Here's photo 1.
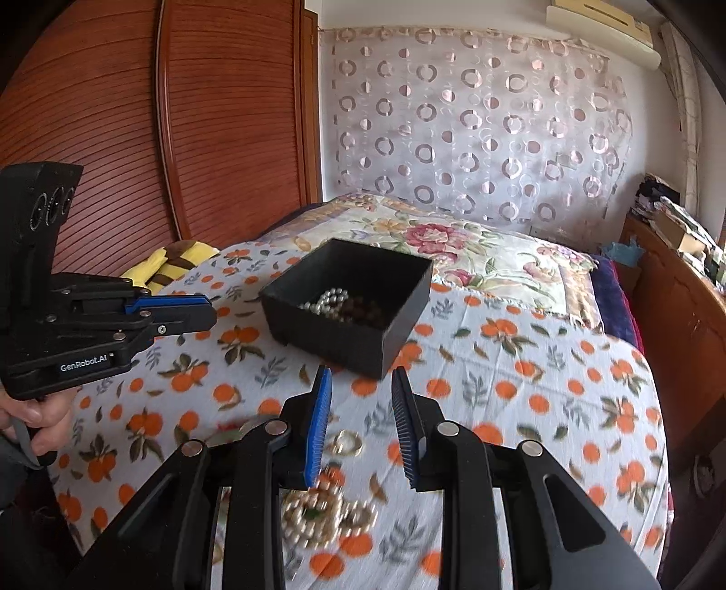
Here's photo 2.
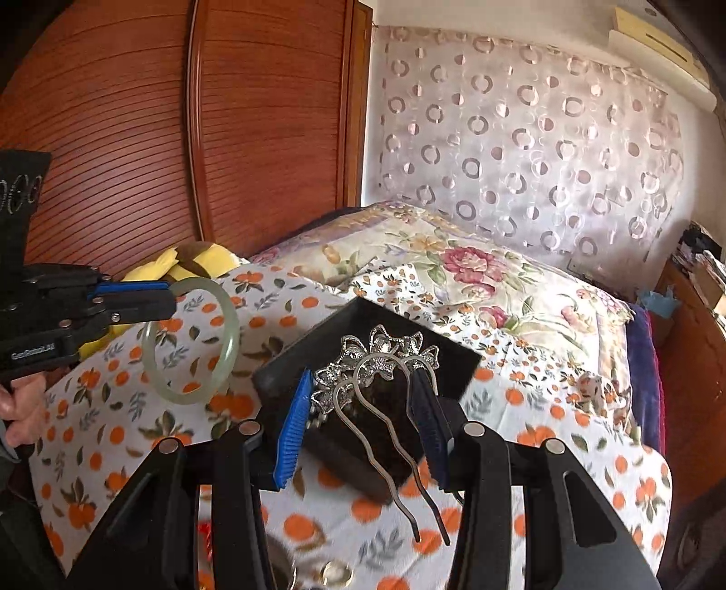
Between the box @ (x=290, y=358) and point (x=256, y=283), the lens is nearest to the box @ (x=290, y=358).
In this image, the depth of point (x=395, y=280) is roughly 82 centimetres.
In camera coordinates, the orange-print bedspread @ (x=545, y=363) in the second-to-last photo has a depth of 23 centimetres.
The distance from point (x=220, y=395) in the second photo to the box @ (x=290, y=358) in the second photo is 9 centimetres.
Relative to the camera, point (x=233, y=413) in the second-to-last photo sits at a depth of 20 centimetres.
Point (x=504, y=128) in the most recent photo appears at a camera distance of 138 centimetres.
